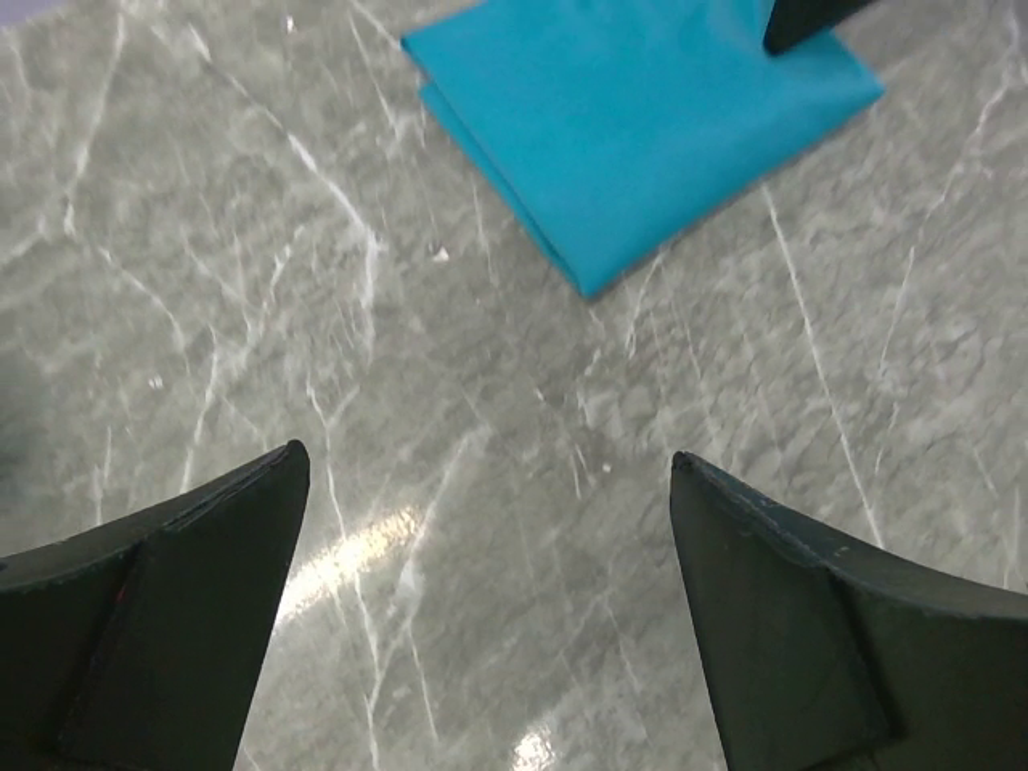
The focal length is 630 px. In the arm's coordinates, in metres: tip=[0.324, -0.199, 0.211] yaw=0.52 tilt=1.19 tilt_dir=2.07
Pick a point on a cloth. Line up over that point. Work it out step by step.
Cloth: at (615, 119)
Where the gripper would land: (482, 533)
Offset right in the image ≈ 0.076 m
Offset up in the image ≈ 0.251 m
Image right, in the arm's axes = (cos(yaw), sin(yaw)) = (cos(0.52), sin(0.52)) = (0.868, 0.497)
Image up, in the arm's axes = (-sin(yaw), cos(yaw)) = (-0.497, 0.868)
Move = offset right × image right + offset up × image up = 0.076 × (0.868, 0.497) + 0.251 × (-0.497, 0.868) = (-0.059, 0.256) m
Target = tip + move = (0.324, -0.199) + (-0.059, 0.256) = (0.265, 0.057) m
Length of the move = √((-0.059)² + 0.256²) = 0.263 m
Lined up before moving (within 0.02 m)? 0.263 ≥ 0.02, so no
